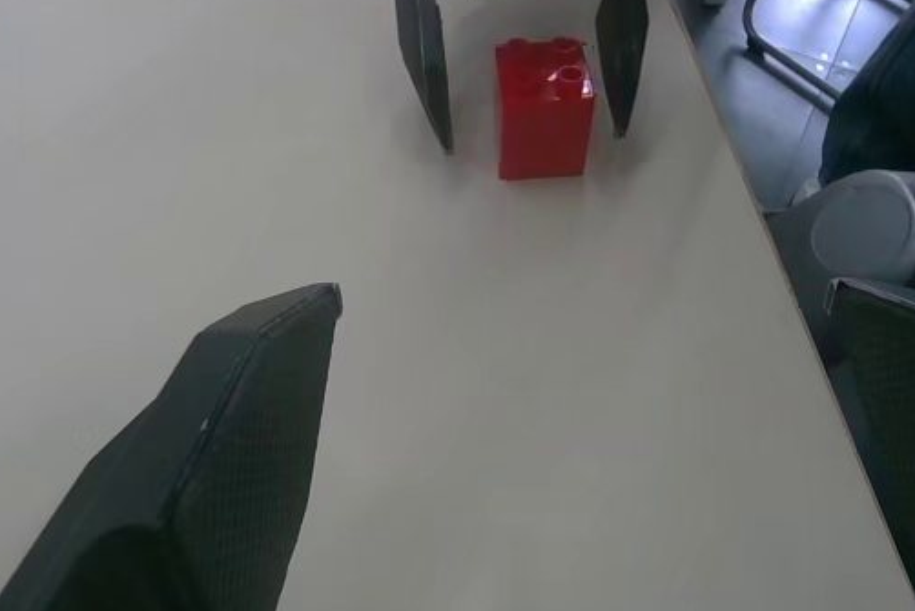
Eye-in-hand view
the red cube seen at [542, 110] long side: 5 cm.
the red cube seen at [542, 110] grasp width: 3 cm.
